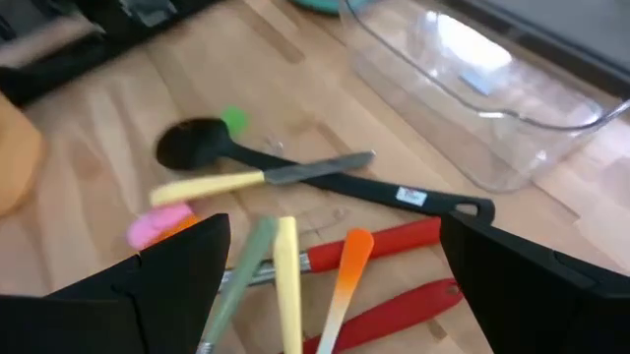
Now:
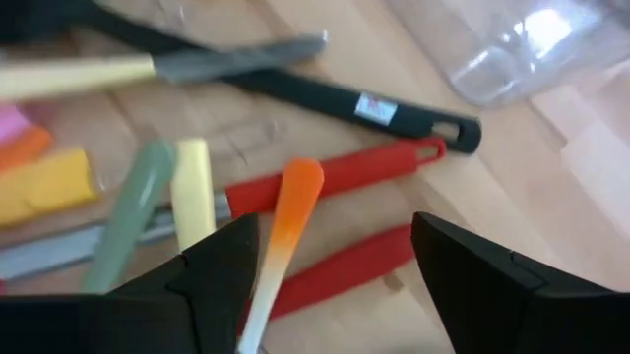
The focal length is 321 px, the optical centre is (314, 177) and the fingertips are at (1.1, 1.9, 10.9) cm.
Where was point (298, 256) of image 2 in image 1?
[357, 302]
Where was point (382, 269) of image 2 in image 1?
[425, 315]
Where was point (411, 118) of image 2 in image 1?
[439, 201]
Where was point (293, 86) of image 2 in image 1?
[351, 183]
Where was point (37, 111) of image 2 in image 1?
[194, 205]
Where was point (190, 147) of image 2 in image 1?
[285, 220]
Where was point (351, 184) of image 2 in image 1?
[396, 248]
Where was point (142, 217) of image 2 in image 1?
[253, 266]
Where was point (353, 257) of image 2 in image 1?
[400, 302]
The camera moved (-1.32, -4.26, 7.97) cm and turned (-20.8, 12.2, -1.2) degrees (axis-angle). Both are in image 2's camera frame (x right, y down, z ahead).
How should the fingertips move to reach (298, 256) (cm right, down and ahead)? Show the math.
Match in image 1: (357, 302)
Lens distortion: small
With the camera's turn undone = (357, 302) rotated by (20.8, -12.2, 1.2) degrees = (286, 179)
Shift in y = 179 - 256 = -77 px
Pixels from centre = 179 - 177 = 2 px
Depth = (focal length * move down - pixels from centre * move ahead) / shift = (321 * (-4.26) - 2 * 7.97) / (-77) = (-1367.46 - 15.94) / (-77) = -1383.4 / (-77) = 18.0 cm
Right of the camera = (x - centre x) * depth / focal length = (298 - 314) * 18.0 / 321 = -0.9 cm
Down from the camera = (y - centre y) * depth / focal length = (256 - 177) * 18.0 / 321 = 4.4 cm
From the fingertips = (right, down, depth) - fingertips = (-0.9, 4.4, 18.0) - (1.1, 1.9, 10.9) = (-2.0, 2.5, 7.1) cm
If I closed now, would that point be between the fingertips? no
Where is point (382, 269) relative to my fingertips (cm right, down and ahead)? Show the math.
Match in image 1: (425, 315)
Lens distortion: small
With the camera's turn undone = (425, 315) rotated by (20.8, -12.2, 1.2) degrees = (345, 189)
Shift in y = 189 - 269 = -80 px
Pixels from centre = 189 - 177 = 12 px
Depth = (focal length * move down - pixels from centre * move ahead) / shift = (321 * (-4.26) - 12 * 7.97) / (-80) = (-1367.46 - 95.64) / (-80) = -1463.1 / (-80) = 18.3 cm
Right of the camera = (x - centre x) * depth / focal length = (382 - 314) * 18.3 / 321 = 3.9 cm
Down from the camera = (y - centre y) * depth / focal length = (269 - 177) * 18.3 / 321 = 5.2 cm
From the fingertips = (right, down, depth) - fingertips = (3.9, 5.2, 18.3) - (1.1, 1.9, 10.9) = (2.8, 3.3, 7.4) cm
If I closed now, would that point be between the fingertips? no
